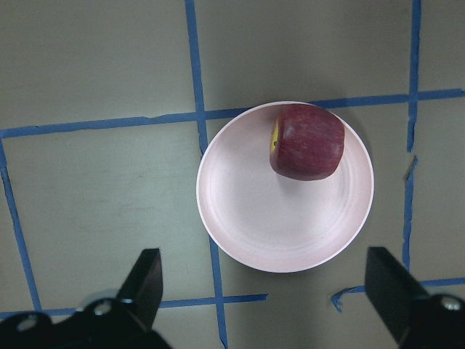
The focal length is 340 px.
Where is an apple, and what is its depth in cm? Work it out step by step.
Pixel: (307, 134)
Edge pixels: (302, 179), (312, 105)
Size in the image = sqrt((312 - 302)**2 + (179 - 105)**2) = 75 px
True size ~ 7.3 cm
Depth = focal length * true size / size in the image = 340 * 7.3 / 75 = 33.1 cm
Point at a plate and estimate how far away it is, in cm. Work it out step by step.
Pixel: (278, 223)
Edge pixels: (202, 156), (365, 219)
Size in the image = sqrt((365 - 202)**2 + (219 - 156)**2) = 175 px
True size ~ 19.8 cm
Depth = focal length * true size / size in the image = 340 * 19.8 / 175 = 38.5 cm
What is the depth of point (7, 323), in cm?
9.3
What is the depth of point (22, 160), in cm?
39.8
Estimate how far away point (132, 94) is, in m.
0.380
